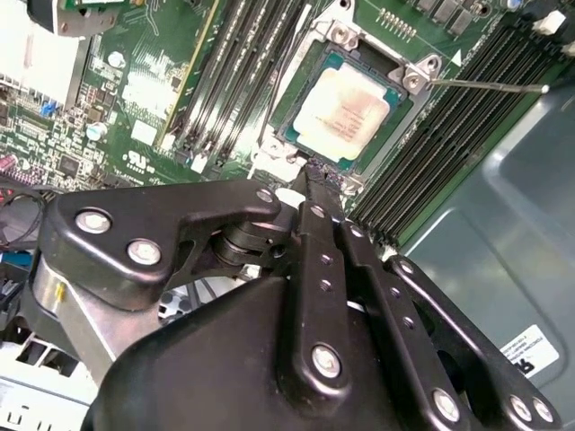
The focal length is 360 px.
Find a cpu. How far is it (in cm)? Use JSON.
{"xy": [346, 109], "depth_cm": 19.4}
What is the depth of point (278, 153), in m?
0.21
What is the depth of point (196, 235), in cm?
9.4
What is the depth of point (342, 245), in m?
0.12
